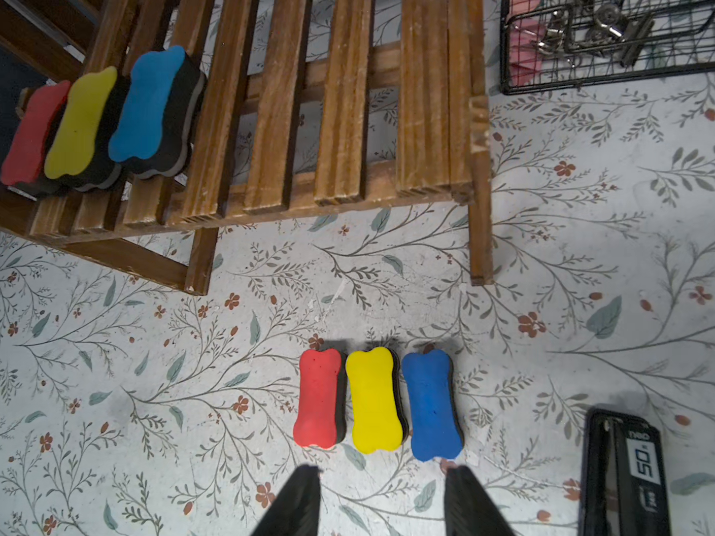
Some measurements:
Does the tabletop erasers fit in 0.05 meters of space side to side? Reply YES or NO.
YES
depth from camera for the stapler
Approximately 0.183 meters.
camera to the tabletop erasers distance pls
Close to 0.261 meters.
